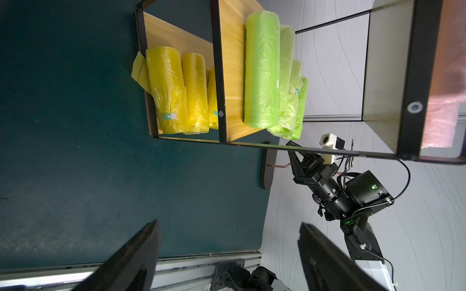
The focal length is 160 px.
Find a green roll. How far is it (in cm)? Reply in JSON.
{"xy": [262, 23], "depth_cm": 20.2}
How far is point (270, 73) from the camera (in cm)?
21.4
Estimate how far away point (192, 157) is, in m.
0.39
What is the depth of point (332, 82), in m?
0.73
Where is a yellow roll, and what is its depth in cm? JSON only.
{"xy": [193, 60], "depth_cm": 30.6}
